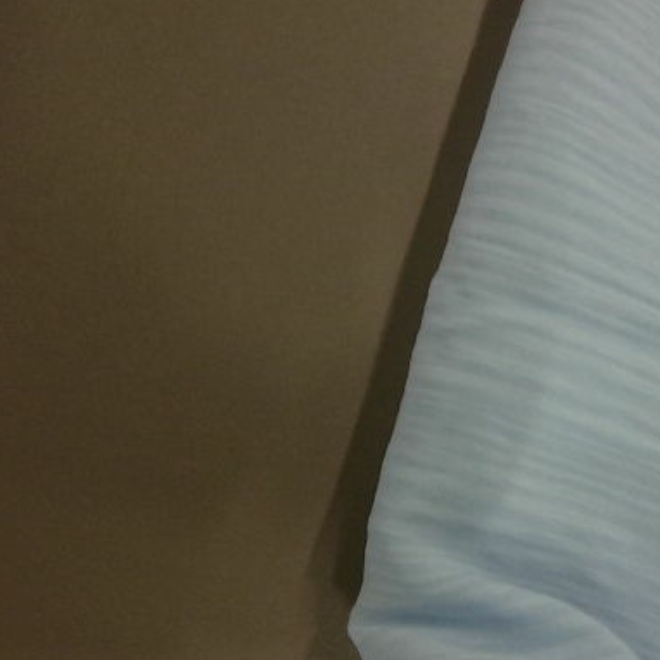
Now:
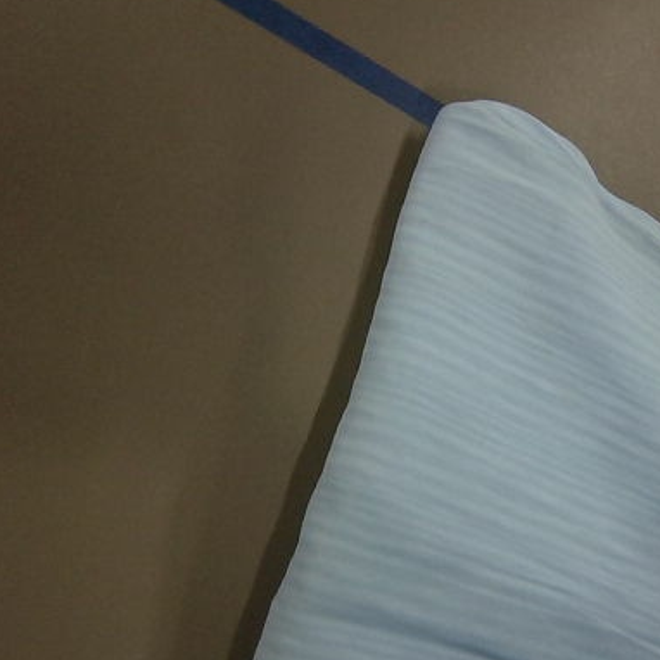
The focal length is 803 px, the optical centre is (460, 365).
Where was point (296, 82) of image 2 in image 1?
out of view
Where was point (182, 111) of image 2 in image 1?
out of view
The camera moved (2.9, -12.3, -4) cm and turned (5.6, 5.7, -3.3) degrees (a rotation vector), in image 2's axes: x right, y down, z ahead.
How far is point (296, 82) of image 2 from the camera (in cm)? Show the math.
In image 1: out of view, so can't triangulate
Estimated depth ≈ 24.3 cm
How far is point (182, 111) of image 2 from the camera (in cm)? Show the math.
In image 1: out of view, so can't triangulate
Estimated depth ≈ 23.0 cm
